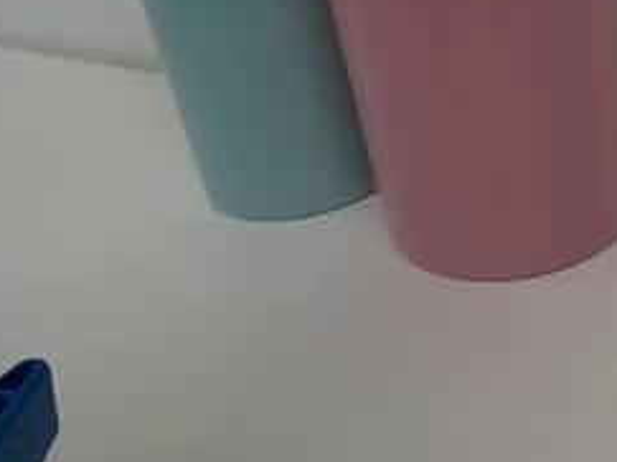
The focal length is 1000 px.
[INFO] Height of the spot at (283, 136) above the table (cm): 6
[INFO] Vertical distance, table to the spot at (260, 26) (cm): 13
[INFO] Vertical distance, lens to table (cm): 32
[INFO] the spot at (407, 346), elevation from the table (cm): 0
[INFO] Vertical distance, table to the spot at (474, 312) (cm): 0
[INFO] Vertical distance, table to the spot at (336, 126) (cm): 6
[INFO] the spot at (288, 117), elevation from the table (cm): 7
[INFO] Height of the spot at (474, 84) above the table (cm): 12
